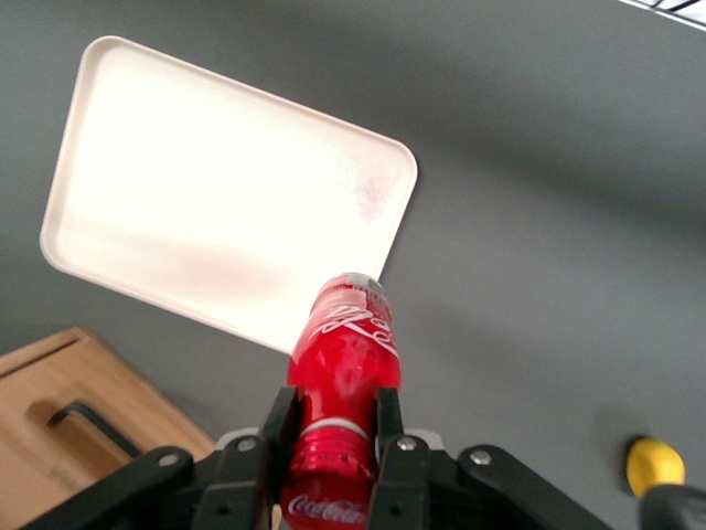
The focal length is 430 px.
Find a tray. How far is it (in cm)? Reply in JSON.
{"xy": [210, 198], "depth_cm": 48.1}
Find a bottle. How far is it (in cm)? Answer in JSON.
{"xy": [344, 356], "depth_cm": 16.7}
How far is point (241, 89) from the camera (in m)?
0.461
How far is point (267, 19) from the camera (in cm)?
44.9
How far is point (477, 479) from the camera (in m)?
0.096
